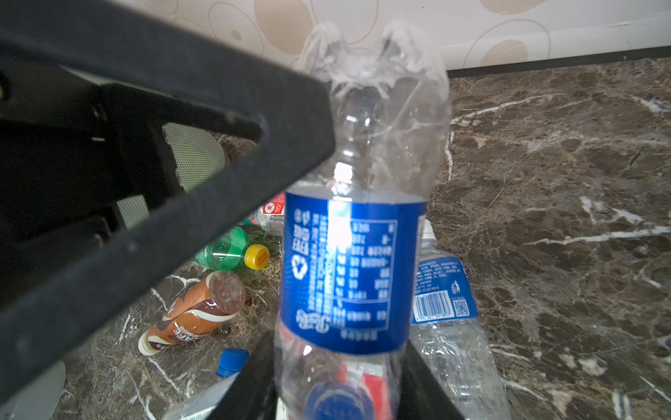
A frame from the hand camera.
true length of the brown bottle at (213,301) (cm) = 17
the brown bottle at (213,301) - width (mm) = 52
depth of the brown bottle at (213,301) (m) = 0.27
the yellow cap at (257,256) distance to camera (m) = 0.30
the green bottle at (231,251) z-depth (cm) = 31
